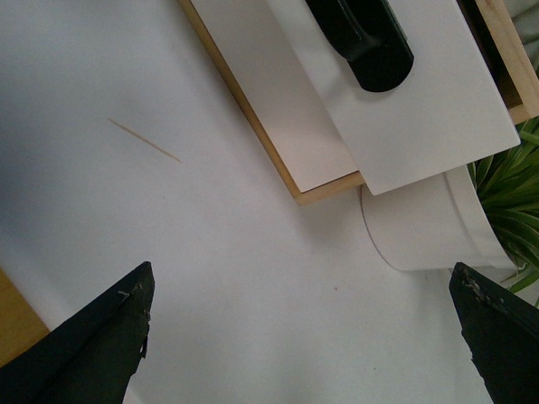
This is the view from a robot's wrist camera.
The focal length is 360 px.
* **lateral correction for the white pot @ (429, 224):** right
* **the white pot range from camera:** 0.39 m
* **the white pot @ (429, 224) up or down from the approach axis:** down
